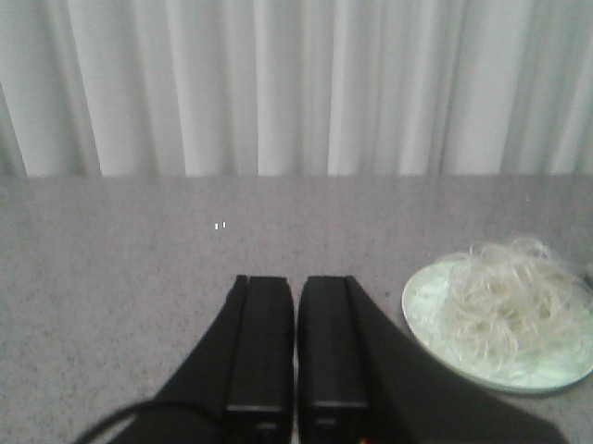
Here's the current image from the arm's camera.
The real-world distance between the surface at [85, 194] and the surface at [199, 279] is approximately 337mm.
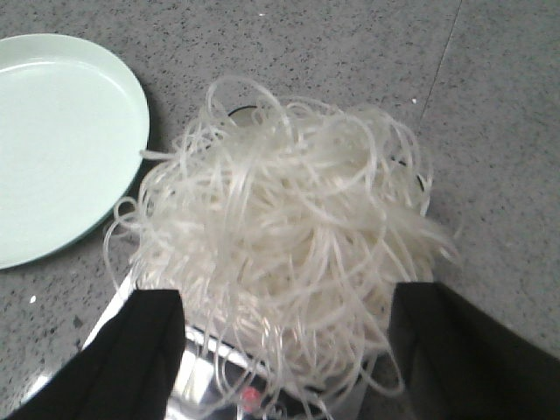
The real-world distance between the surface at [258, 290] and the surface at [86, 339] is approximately 133mm.
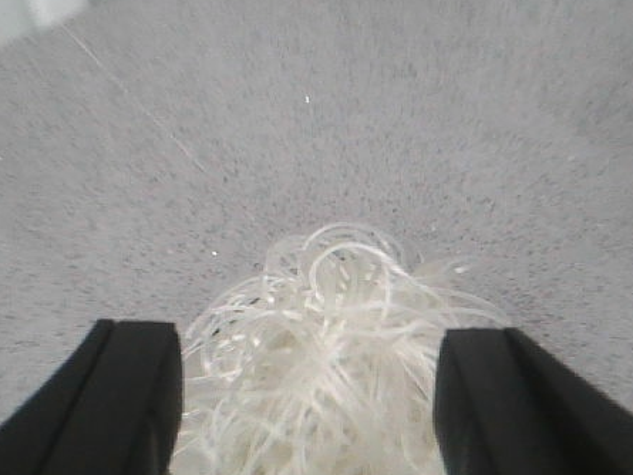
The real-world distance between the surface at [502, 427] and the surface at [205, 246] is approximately 332mm.
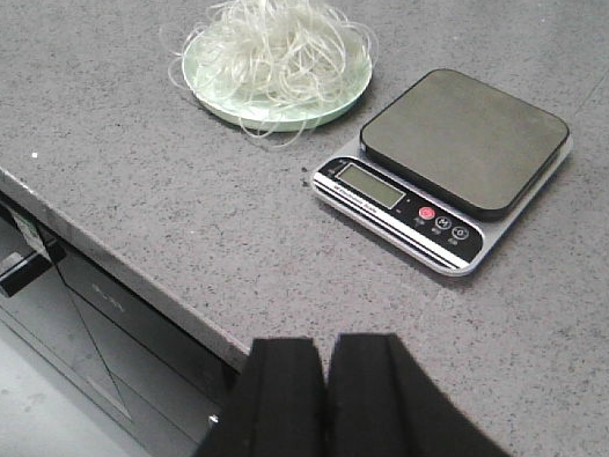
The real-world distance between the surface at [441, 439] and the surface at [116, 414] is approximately 1116mm.
